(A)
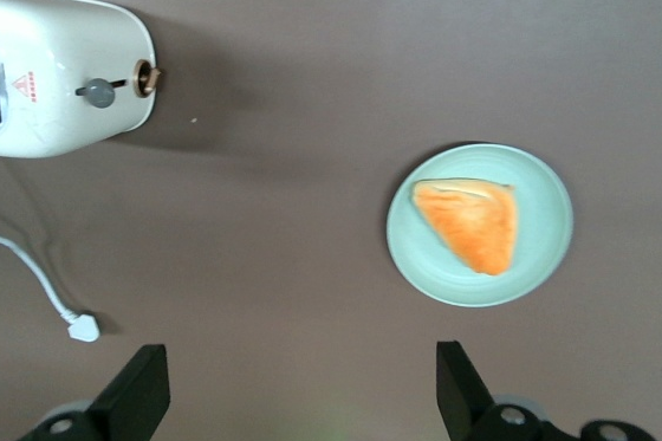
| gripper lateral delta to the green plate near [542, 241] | 246 mm right |
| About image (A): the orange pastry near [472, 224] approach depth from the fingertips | 328 mm |
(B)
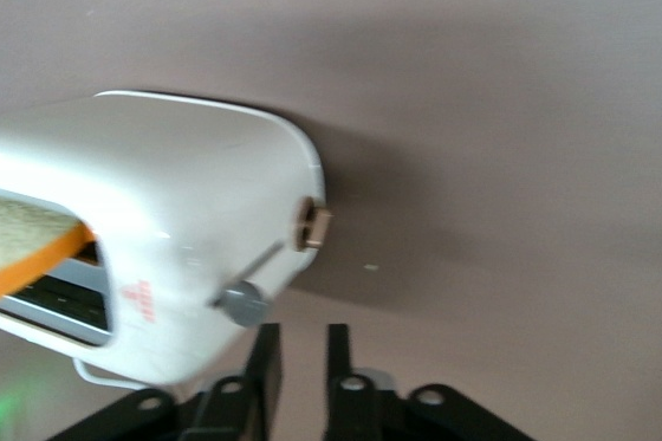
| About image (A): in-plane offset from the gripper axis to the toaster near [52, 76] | 213 mm left; 111 mm up |
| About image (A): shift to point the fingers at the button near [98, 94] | 186 mm left; 98 mm up |
